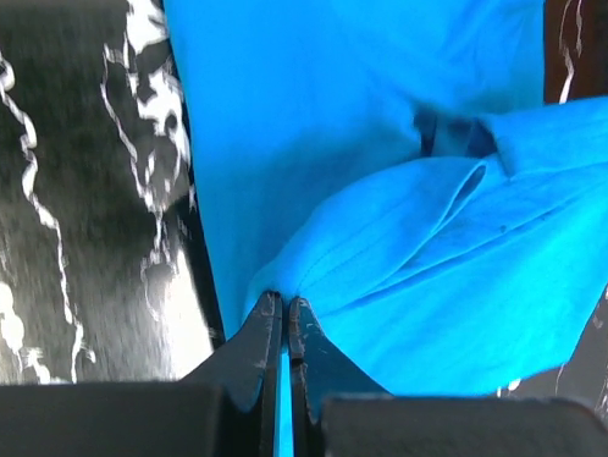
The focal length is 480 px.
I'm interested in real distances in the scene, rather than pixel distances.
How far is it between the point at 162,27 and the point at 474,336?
0.736 ft

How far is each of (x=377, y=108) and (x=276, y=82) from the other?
0.056 metres

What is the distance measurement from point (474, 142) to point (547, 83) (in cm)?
12.0

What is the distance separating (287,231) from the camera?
0.238m

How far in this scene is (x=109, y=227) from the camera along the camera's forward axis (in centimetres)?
21.3

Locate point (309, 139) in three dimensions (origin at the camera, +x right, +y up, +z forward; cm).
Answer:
(0.3, 4.3, 23.6)

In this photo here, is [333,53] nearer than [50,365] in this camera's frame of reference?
No

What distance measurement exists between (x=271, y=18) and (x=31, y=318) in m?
0.173

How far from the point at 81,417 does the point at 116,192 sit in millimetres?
196

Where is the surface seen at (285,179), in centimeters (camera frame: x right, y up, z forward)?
(-0.9, 2.4, 23.4)

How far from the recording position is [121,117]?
20.9 cm

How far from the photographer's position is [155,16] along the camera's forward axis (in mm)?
209

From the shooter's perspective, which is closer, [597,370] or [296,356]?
[296,356]

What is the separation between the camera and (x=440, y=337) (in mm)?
255

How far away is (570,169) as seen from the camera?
223mm

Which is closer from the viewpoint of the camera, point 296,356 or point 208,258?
point 296,356

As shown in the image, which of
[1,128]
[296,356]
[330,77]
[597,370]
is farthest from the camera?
[597,370]

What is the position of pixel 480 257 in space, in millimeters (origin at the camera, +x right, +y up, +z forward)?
(87, -14, 235)

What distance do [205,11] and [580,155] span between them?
0.593ft

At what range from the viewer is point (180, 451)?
30 millimetres

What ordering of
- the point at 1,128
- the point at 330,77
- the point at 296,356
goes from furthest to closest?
1. the point at 330,77
2. the point at 1,128
3. the point at 296,356

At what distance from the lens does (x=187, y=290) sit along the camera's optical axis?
232 mm

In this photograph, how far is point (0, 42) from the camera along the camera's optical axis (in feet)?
0.613
